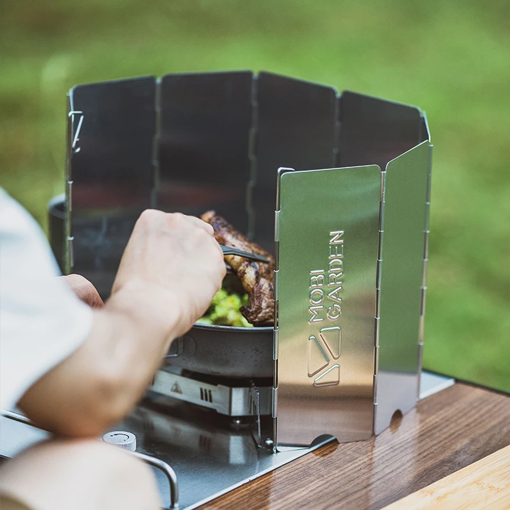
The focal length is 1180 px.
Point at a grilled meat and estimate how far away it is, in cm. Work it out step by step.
Position in the image: (248, 271)
Edge pixels: (213, 211), (273, 323)
Span in pixels = sqrt((273 - 213)**2 + (323 - 211)**2) = 127 px
Actual span ~ 11.0 cm
Depth = focal length * actual span / span in pixels = 1180 * 11.0 / 127 = 102.2 cm
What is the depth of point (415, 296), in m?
1.033
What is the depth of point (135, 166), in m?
1.175
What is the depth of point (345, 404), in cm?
97.2
